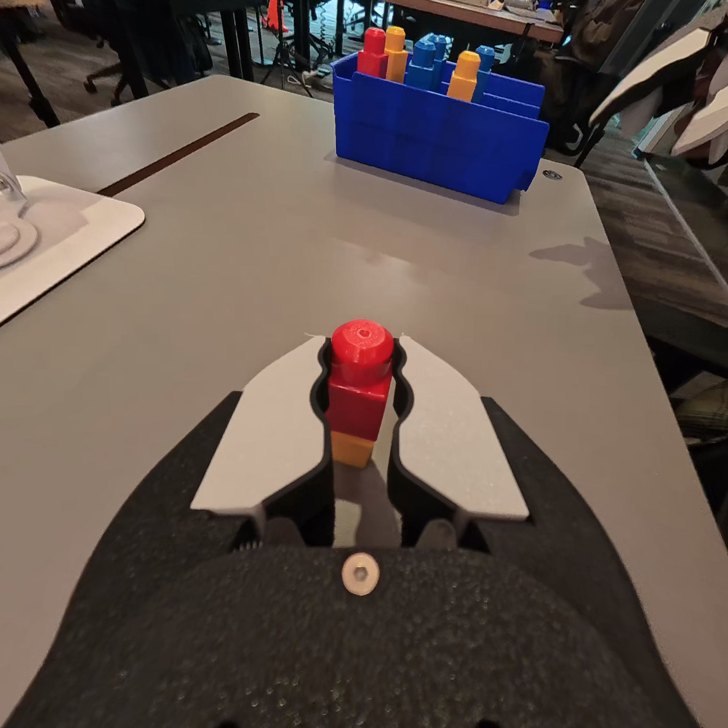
- What's the range from the camera to the spot at pixel (630, 170)?
a) 59 in
b) 114 in
- b
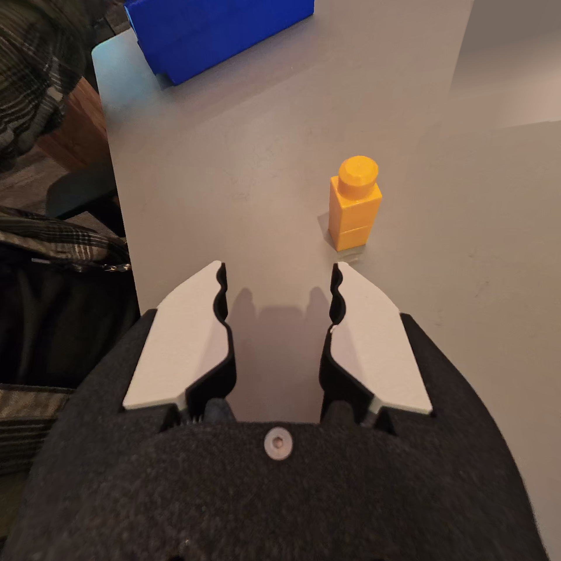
- What's the range from the camera to the spot at pixel (318, 79)?
a) 20 in
b) 9 in
c) 13 in
d) 31 in
- c
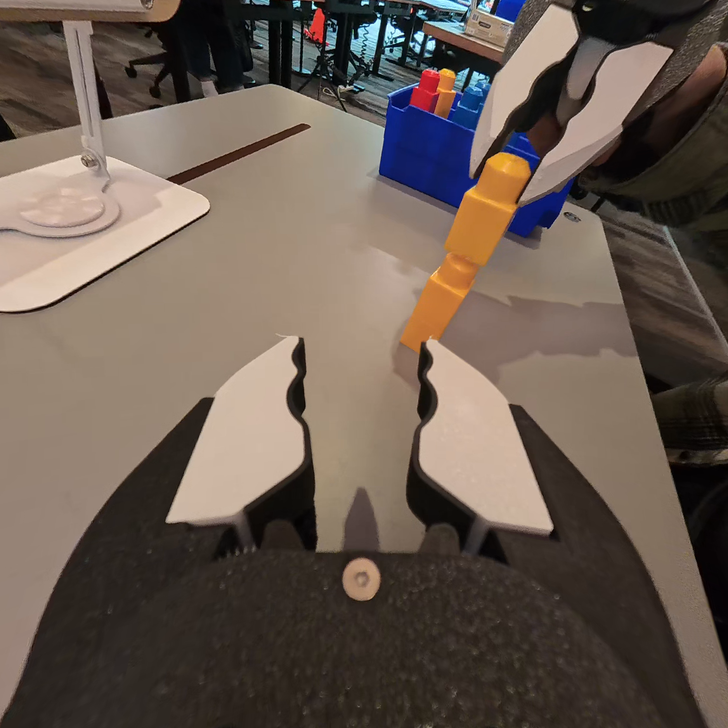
- What's the range from the camera to the spot at pixel (371, 230)?
a) 10 in
b) 16 in
c) 26 in
d) 42 in
- b
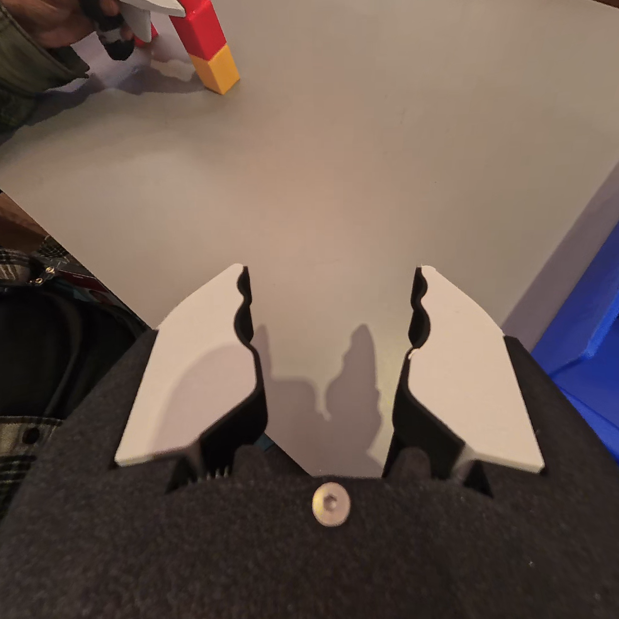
- What's the range from the camera to the spot at pixel (294, 213)?
a) 12 in
b) 7 in
- a
